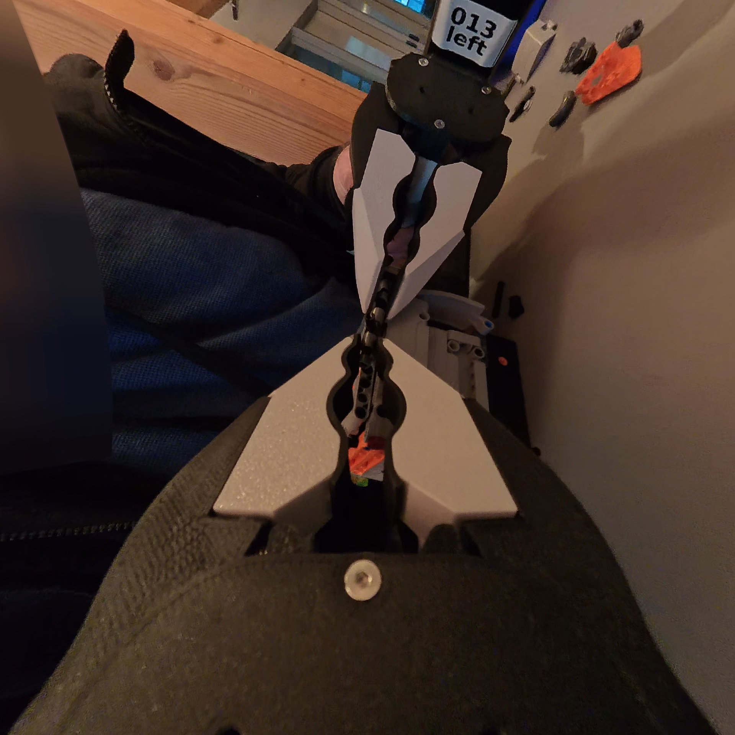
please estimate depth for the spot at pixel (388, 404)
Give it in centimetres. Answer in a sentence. The spot at pixel (388, 404) is at a depth of 10.6 cm.
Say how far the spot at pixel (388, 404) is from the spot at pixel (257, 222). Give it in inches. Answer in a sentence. The estimated distance from the spot at pixel (257, 222) to the spot at pixel (388, 404) is 9.6 in.
